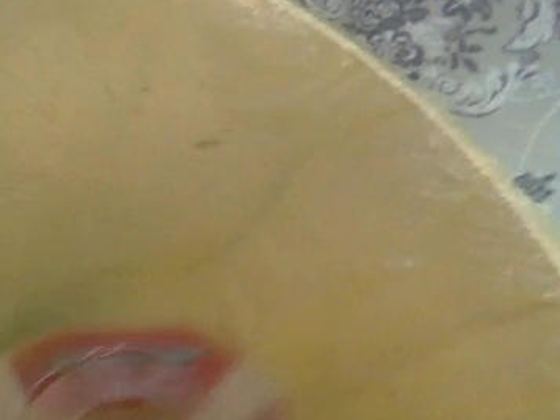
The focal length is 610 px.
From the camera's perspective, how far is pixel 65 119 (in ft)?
0.550

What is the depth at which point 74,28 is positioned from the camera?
0.474 feet

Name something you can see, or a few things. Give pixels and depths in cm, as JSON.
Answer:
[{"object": "bin", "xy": [91, 91], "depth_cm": 16.1}]

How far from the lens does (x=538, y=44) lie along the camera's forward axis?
0.157 metres

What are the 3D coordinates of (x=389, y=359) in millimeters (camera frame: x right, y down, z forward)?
(31, 43, 178)

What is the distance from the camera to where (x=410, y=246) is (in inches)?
6.25

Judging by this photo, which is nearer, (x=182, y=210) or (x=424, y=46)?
(x=424, y=46)

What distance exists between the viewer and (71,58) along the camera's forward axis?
15.1 cm

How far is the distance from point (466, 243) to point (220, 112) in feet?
0.230

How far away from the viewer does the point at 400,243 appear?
0.526 feet

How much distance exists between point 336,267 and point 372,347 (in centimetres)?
2.6

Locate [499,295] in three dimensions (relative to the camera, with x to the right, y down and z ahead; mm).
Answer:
(50, 20, 146)

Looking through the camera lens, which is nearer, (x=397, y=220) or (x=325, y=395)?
(x=397, y=220)

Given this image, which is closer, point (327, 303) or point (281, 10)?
point (281, 10)

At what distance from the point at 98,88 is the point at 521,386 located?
0.128 metres

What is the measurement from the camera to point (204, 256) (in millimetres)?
205

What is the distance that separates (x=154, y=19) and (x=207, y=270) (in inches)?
3.63

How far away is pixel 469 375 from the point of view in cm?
15.9
